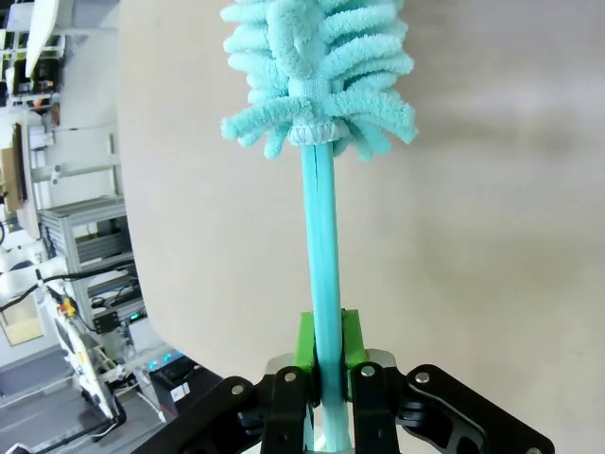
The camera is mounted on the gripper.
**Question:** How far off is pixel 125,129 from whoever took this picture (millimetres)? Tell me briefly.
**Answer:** Roughly 432 millimeters.

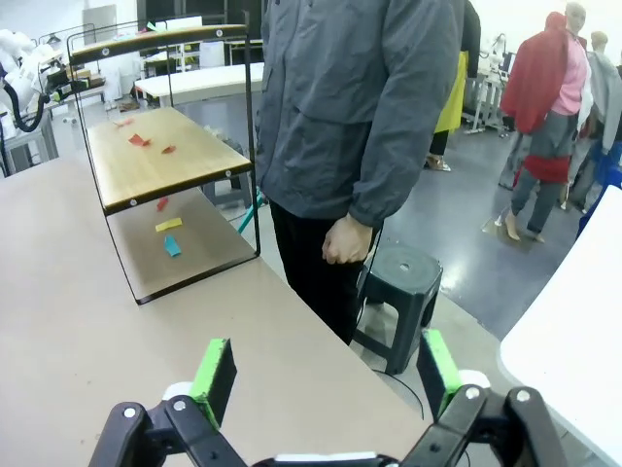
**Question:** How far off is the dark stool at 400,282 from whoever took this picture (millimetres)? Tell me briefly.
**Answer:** Roughly 1196 millimeters.

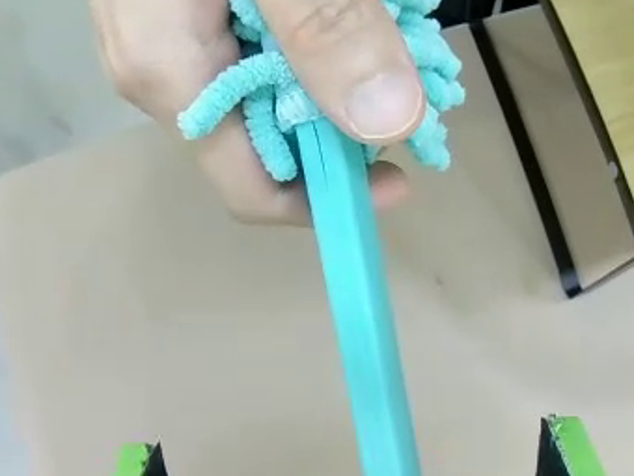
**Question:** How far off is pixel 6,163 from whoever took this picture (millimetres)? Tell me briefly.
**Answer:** Roughly 1540 millimeters.

